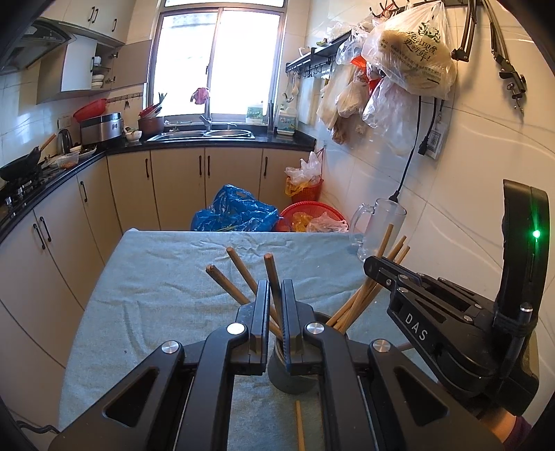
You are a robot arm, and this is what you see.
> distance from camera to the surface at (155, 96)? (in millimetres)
~1391mm
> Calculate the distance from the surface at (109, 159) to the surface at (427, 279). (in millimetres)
~1643mm
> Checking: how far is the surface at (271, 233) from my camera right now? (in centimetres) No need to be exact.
~55cm
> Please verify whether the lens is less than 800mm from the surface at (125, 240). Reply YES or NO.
YES
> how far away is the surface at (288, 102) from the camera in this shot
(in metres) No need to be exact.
~1.45m
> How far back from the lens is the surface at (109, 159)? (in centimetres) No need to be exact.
~106cm
